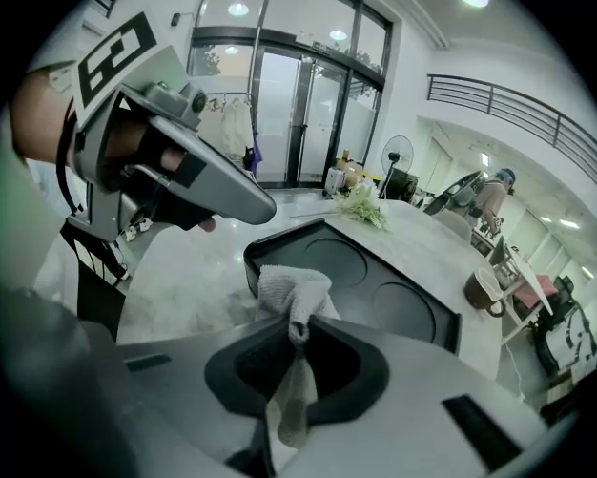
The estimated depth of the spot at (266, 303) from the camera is 0.1 meters.
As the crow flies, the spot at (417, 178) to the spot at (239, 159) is 3.6 meters.
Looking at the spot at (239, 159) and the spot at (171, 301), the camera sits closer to the spot at (171, 301).
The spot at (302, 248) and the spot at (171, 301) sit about 0.2 meters from each other.
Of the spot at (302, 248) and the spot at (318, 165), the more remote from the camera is the spot at (318, 165).
